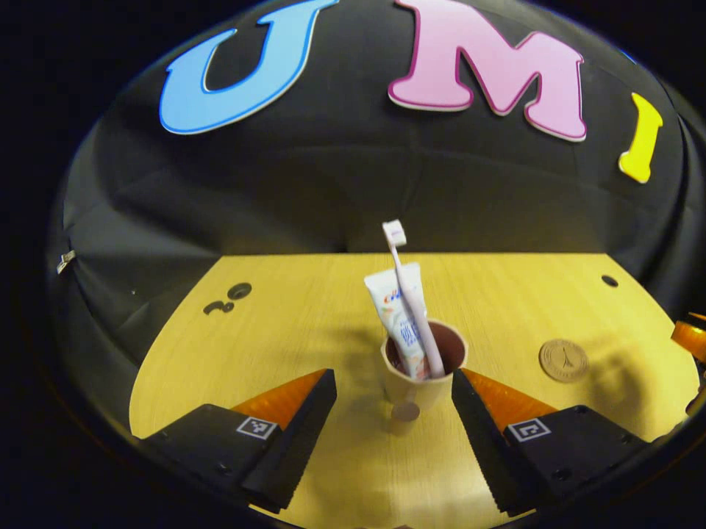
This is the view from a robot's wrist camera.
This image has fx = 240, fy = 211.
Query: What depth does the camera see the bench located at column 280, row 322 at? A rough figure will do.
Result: Estimated at 32cm.
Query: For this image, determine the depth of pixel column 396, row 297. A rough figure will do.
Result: I'd say 18cm.
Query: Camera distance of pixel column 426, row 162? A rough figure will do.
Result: Roughly 29cm from the viewpoint.
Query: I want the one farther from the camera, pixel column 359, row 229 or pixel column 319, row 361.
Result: Farther: pixel column 359, row 229
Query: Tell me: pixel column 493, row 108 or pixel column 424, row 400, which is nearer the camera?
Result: The closer one is pixel column 424, row 400.
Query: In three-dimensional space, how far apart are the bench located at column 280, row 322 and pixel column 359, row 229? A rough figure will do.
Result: Around 21cm, point to point.
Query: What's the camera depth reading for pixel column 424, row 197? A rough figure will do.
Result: The camera is 33cm from pixel column 424, row 197.
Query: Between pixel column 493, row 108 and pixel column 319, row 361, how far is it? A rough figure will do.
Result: Roughly 43cm.
